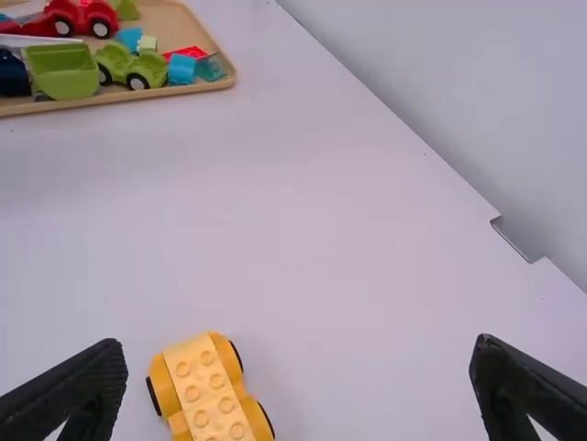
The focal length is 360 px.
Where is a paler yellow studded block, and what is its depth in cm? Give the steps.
Location: (194, 381)
Edge pixels: (167, 419), (243, 384)
Size in pixels = sqrt((243 - 167)**2 + (419 - 384)**2) = 84 px
Real size ~ 5.1 cm
Distance from the camera = focal length * real size / size in pixels = 360 * 5.1 / 84 = 21.9 cm
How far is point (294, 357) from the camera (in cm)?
28.4
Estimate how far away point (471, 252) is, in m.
0.393
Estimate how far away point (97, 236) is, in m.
0.319
